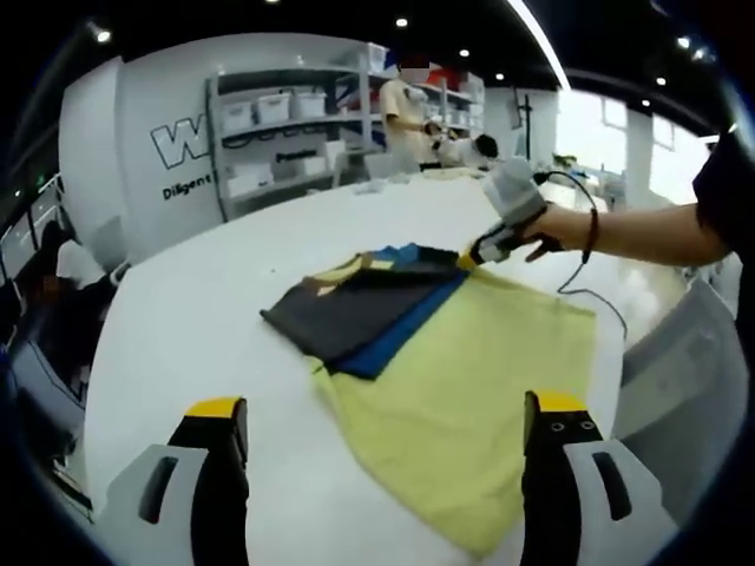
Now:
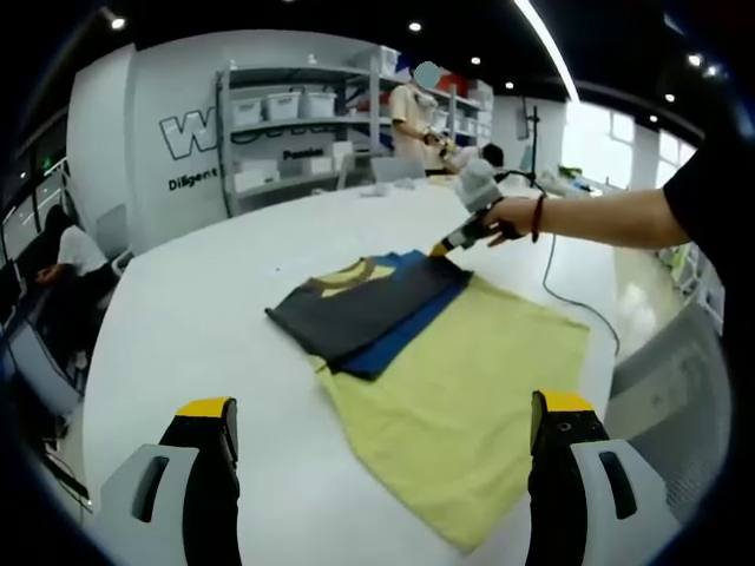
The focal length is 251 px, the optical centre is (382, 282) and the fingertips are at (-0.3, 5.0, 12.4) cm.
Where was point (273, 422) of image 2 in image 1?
[273, 426]
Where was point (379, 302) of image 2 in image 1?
[377, 298]
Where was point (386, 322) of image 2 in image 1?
[385, 318]
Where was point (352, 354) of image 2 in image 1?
[350, 353]
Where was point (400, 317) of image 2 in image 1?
[400, 312]
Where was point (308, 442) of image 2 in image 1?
[307, 447]
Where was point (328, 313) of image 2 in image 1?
[325, 312]
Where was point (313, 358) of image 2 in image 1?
[310, 359]
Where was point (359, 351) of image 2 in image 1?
[357, 350]
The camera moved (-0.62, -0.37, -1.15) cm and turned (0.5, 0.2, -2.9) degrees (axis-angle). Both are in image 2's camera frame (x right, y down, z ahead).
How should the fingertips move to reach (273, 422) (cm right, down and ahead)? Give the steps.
In image 1: (273, 426)
Lens distortion: too large to triangulate
Estimated depth ≈ 21.0 cm
Right of the camera ≈ -11.3 cm
Down from the camera ≈ 14.4 cm
From the fingertips = (right, down, depth) − fingertips = (-11.3, 14.4, 21.0) − (-0.3, 5.0, 12.4) = (-11.0, 9.4, 8.6) cm
Would the fingertips close on that exact spot? no
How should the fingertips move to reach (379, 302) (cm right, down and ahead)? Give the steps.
In image 1: (377, 298)
Lens distortion: small
Corrected for the turn = (377, 298) rotated by (-0.5, -0.2, 2.9) degrees = (375, 300)
Parallax in x = 375 − 379 = -4 px, too small to triangulate
Estimated depth ≈ 37.8 cm
Right of the camera = (x − centre x) × depth / focal length = (379 − 382) × 37.8 / 251 = -0.5 cm
Down from the camera = (y − centre y) × depth / focal length = (302 − 282) × 37.8 / 251 = 3.0 cm
From the fingertips = (right, down, depth) − fingertips = (-0.5, 3.0, 37.8) − (-0.3, 5.0, 12.4) = (-0.2, -2.0, 25.4) cm
Would the fingertips close on that exact spot? no
